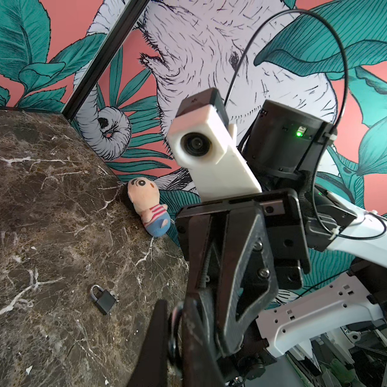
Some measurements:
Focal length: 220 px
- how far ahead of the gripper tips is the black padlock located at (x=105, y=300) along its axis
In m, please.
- About 0.204 m.
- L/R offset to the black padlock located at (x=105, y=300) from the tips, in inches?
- Probably 4.7 in left.
